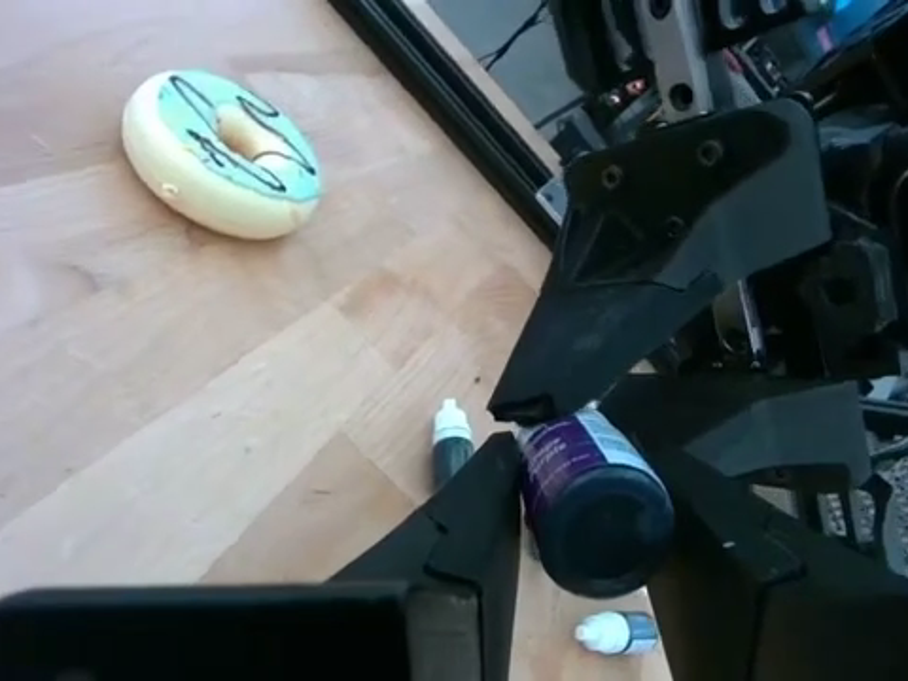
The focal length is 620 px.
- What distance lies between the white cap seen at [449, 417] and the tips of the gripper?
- Roughly 179 millimetres.
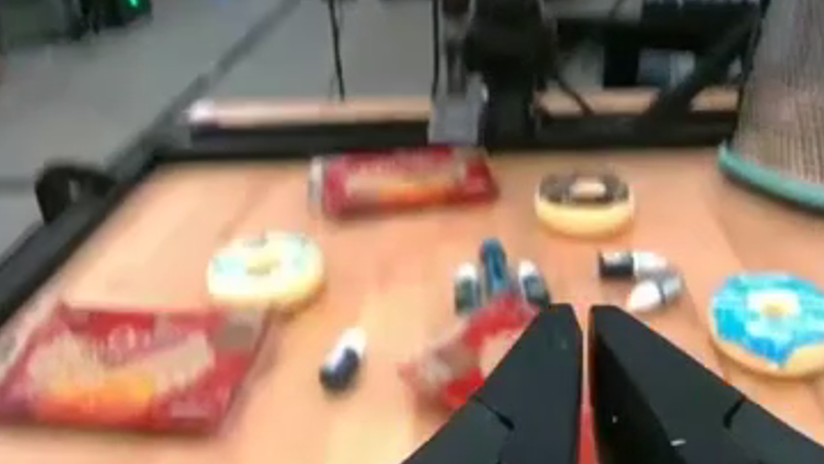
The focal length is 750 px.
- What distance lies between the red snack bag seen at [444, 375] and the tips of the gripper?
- Roughly 346 millimetres.
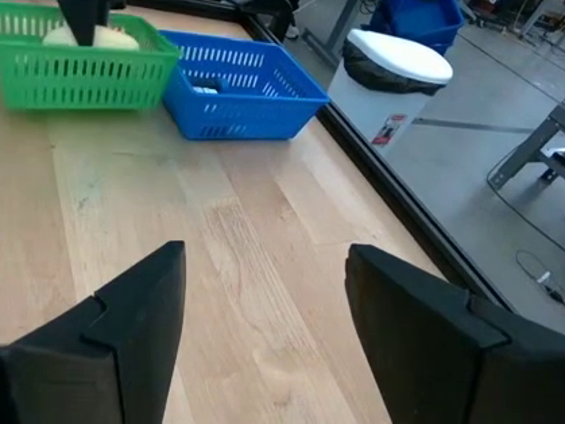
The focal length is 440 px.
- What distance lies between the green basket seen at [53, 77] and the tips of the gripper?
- Roughly 279 millimetres.
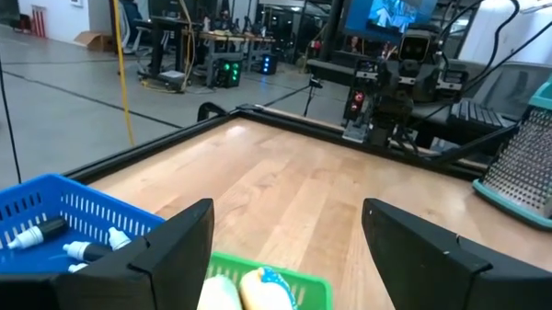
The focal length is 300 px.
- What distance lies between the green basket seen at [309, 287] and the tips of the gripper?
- Roughly 159 millimetres.
